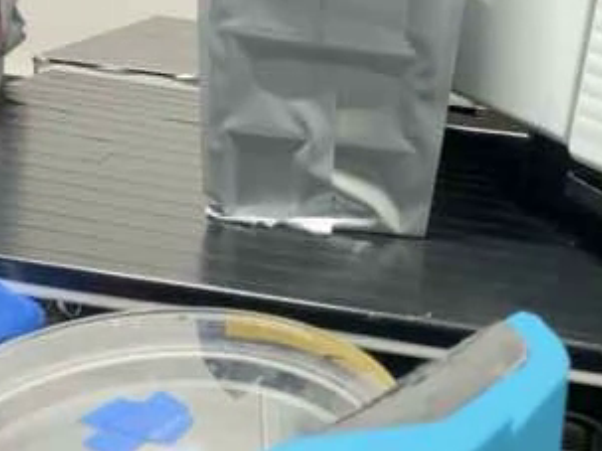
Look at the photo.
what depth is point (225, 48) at Depth: 32.4 cm.
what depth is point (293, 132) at Depth: 33.2 cm.
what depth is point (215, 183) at Depth: 34.4 cm.
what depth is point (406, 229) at Depth: 33.8 cm.
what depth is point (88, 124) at Depth: 46.8 cm.
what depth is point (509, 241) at Depth: 33.9 cm.
